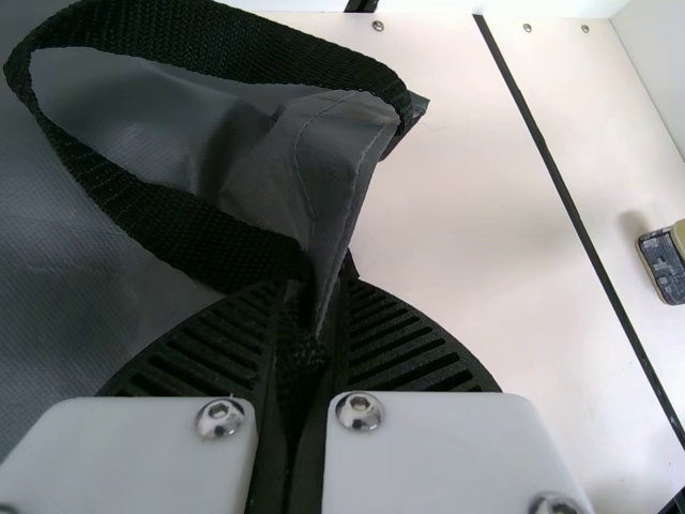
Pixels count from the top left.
For the log: distance between the surface at (569, 410) and the surface at (559, 79)?

42.0 centimetres

How far off is the surface at (441, 102) from whoever took this picture?

45.2 centimetres

Depth reading at the surface at (559, 79)?

55.6 centimetres

The surface at (566, 382): how much farther than the surface at (146, 281)?

19.3 centimetres

Depth to the surface at (569, 410), please.

40.5 centimetres

Estimate depth: the surface at (657, 53).

62.3 centimetres

depth from camera for the surface at (587, 431)

40.7 centimetres

